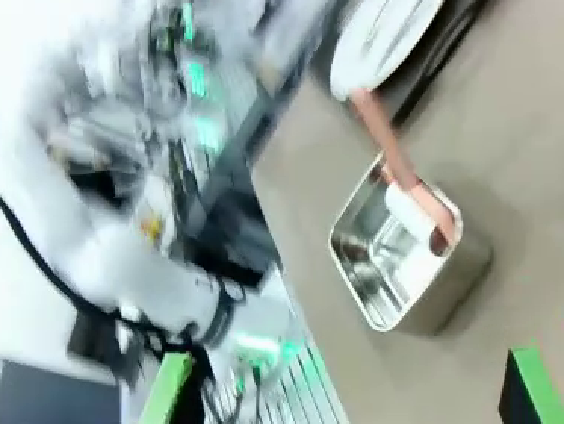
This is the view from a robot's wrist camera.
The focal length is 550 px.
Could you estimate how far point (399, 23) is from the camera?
About 74.7 centimetres
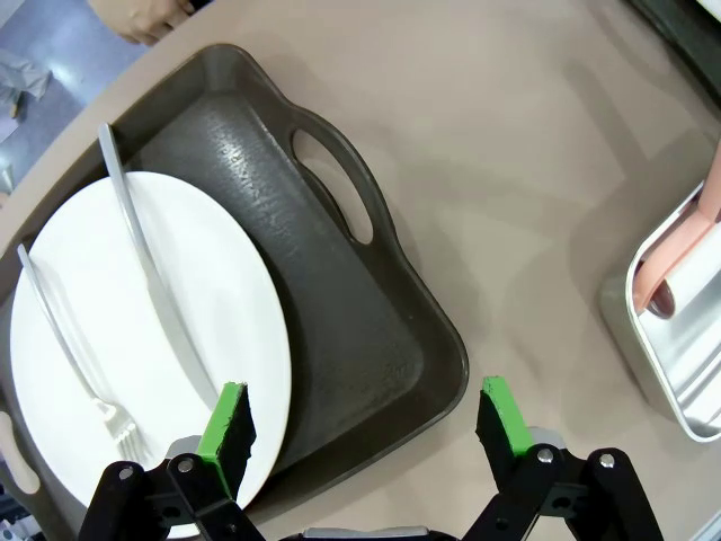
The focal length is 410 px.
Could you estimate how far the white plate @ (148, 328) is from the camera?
About 24.4 centimetres
